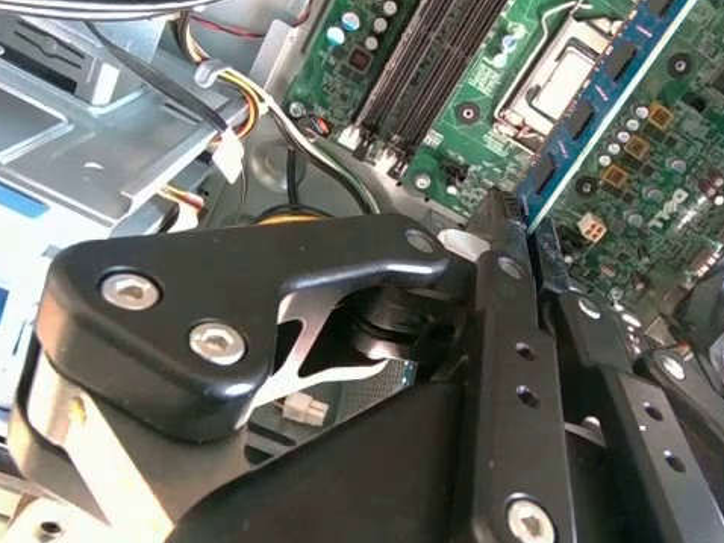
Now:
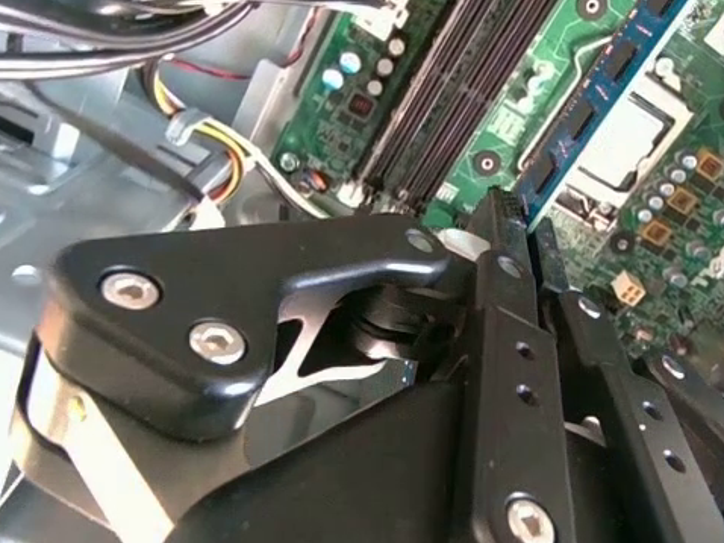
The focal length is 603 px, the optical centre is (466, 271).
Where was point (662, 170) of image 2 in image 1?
[619, 120]
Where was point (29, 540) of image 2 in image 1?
hidden
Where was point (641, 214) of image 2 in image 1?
[601, 159]
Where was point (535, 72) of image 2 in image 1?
[508, 32]
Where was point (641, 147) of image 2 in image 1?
hidden
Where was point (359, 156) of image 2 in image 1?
[358, 105]
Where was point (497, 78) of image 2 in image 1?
[475, 37]
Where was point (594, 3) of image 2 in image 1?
out of view
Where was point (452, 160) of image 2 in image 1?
[437, 109]
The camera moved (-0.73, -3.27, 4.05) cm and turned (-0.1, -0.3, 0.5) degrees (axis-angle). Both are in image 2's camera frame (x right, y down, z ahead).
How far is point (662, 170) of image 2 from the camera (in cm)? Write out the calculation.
Match in image 1: (619, 120)
Lens distortion: small
With the camera's turn undone = (619, 120) rotated by (0.1, 0.3, -0.5) degrees = (621, 117)
Parallax in y = 117 - 170 = -53 px
Pixels from centre = 117 - 271 = -154 px
Depth = (focal length * move down - pixels from centre * move ahead) / parallax = (603 * (-3.27) - (-154) * 4.05) / (-53) = (-1971.81 - (-623.7)) / (-53) = -1348.11 / (-53) = 25.4 cm
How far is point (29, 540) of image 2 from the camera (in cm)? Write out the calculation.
Match in image 1: hidden, so can't triangulate
Depth by eye: about 18.1 cm
